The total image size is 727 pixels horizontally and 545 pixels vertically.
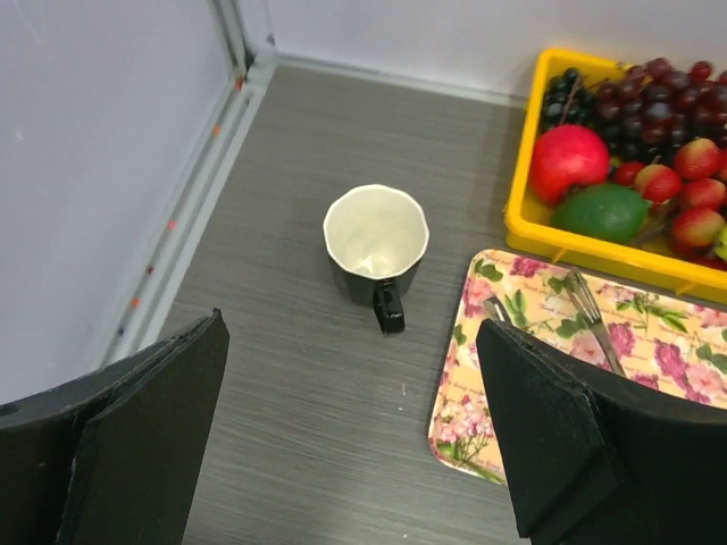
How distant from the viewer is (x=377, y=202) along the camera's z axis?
380 mm

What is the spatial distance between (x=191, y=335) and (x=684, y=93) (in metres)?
0.514

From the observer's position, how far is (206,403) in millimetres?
127

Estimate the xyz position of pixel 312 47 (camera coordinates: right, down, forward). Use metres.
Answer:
(-0.067, -0.295, 0.574)

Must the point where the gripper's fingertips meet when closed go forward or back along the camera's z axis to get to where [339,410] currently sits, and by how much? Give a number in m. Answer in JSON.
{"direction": "forward", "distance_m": 0.253}

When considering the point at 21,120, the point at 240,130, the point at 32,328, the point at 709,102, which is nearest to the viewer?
the point at 21,120

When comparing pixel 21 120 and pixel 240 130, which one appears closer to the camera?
pixel 21 120

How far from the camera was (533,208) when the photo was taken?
47.5cm

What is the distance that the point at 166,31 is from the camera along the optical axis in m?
0.456

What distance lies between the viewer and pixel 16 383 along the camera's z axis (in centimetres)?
37.7

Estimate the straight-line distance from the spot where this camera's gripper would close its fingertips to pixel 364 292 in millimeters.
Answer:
230

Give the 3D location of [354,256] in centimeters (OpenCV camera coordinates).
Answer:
(-0.9, -1.8, 43.0)

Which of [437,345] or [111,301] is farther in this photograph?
[111,301]

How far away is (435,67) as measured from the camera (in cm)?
55.8

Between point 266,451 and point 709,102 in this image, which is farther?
point 709,102

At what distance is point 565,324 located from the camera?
43.1cm

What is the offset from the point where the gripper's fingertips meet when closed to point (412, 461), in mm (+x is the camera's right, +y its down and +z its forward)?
(45, 144, 236)

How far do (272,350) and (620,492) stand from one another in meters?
0.378

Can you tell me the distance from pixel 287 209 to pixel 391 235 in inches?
5.48

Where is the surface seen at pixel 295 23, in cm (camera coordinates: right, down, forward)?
(-8.6, -31.3, 55.1)

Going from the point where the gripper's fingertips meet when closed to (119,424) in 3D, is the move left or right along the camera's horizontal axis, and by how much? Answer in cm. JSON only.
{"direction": "left", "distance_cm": 4.2}

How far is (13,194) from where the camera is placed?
33.3 centimetres

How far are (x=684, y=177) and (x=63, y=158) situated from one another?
0.571m

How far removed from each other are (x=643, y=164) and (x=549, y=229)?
0.521ft

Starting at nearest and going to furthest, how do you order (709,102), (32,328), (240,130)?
(32,328) < (709,102) < (240,130)

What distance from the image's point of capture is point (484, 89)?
562mm
